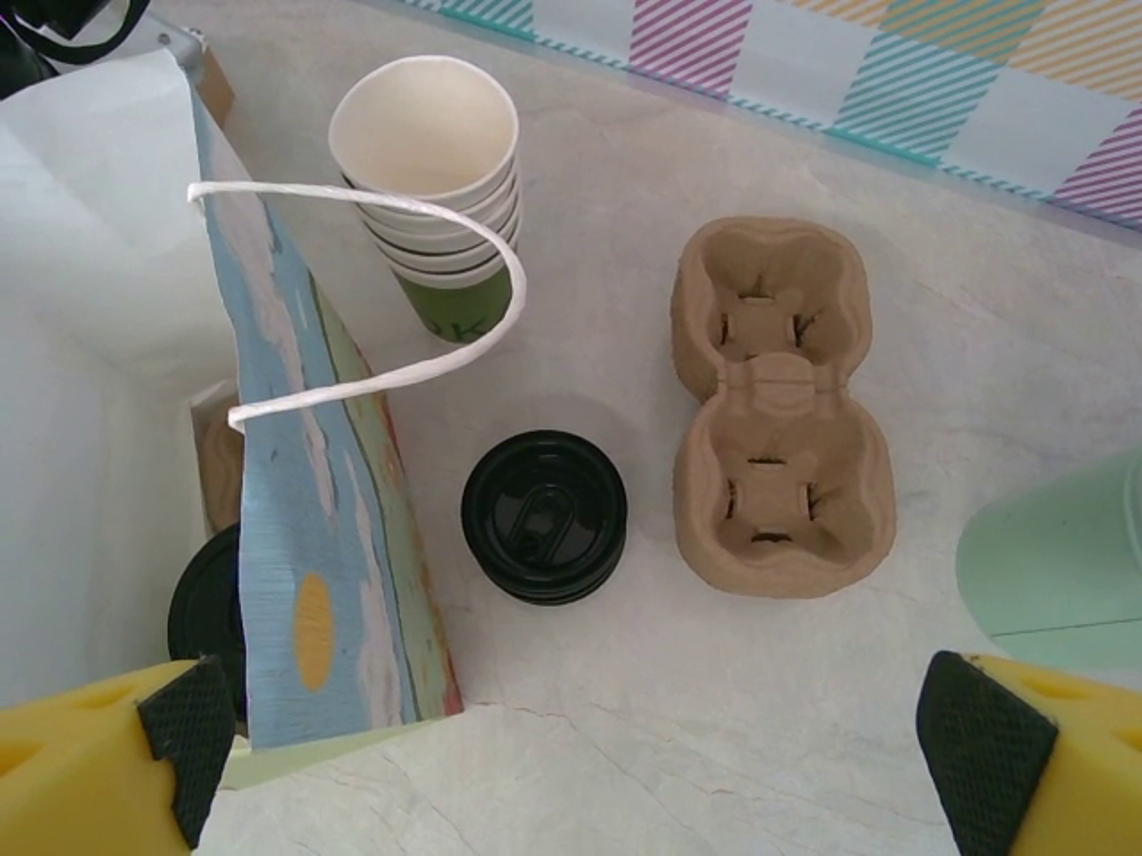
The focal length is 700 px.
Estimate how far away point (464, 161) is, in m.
0.354
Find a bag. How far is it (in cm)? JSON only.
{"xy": [132, 286], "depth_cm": 29.8}
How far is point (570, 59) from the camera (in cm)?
58.5
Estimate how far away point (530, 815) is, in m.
0.379
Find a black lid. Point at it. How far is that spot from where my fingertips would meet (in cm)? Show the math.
Where the fingertips would meet: pixel (573, 694), depth ≈ 9.3 cm
Black lid: pixel (545, 498), depth ≈ 39.8 cm
Forward = object depth - fingertip depth = 39.8 - 9.3 = 30.5 cm
Right of the fingertips ≈ -1.1 cm
Down from the fingertips ≈ 0.3 cm
Distance = √(forward² + right² + down²) = √(30.5² + (-1.1)² + 0.3²) = 30.5 cm
